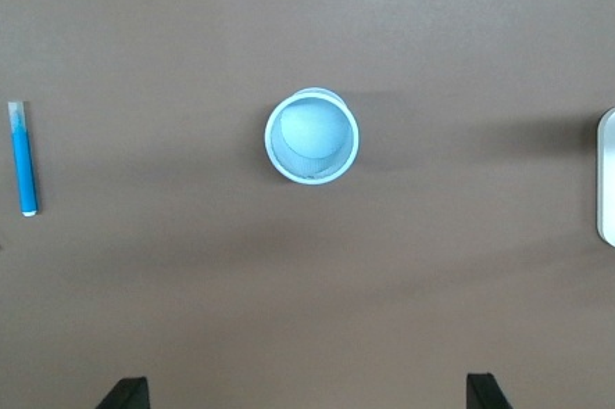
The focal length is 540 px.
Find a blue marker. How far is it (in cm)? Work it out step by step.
Location: (15, 107)
Edges: (16, 102), (29, 215)
Span in the image = √((29 − 16)² + (215 − 102)²) = 114 px
Physical span ≈ 12.9 cm
Distance = focal length × physical span / span in the image = 540 × 12.9 / 114 = 61.1 cm
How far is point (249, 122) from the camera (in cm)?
60.6
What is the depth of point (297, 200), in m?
0.628
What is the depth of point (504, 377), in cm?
68.7
